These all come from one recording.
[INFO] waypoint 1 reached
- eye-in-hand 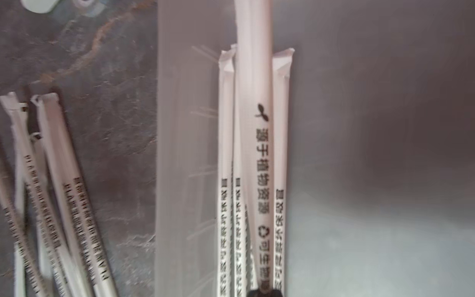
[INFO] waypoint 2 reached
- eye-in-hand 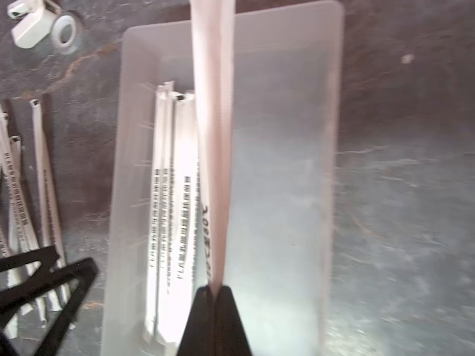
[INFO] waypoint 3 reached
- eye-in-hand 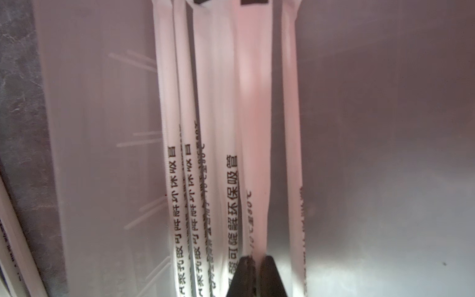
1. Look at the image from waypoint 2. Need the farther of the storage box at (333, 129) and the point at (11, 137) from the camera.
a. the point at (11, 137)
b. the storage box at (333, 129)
a
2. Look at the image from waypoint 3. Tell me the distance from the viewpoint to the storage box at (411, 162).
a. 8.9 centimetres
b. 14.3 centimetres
a
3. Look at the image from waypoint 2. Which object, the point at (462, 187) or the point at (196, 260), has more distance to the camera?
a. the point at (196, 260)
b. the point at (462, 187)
a
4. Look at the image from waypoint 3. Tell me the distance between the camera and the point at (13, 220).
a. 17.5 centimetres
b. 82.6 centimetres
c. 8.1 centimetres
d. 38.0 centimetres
a
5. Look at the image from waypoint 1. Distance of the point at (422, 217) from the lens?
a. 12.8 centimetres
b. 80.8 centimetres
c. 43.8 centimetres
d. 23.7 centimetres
a
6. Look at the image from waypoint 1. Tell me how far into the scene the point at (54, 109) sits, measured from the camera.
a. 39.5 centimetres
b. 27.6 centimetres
b
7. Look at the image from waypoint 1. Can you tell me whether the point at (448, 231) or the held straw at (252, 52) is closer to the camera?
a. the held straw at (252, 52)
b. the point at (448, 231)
a
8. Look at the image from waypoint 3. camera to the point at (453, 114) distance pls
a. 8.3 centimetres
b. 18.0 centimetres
a
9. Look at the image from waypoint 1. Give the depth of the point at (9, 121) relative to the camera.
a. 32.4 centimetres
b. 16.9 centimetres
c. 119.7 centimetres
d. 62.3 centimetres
a
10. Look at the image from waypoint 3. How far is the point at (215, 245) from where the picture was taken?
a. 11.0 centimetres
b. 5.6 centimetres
a
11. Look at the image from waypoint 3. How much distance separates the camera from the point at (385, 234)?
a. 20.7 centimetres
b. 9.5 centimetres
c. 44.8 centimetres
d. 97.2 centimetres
b
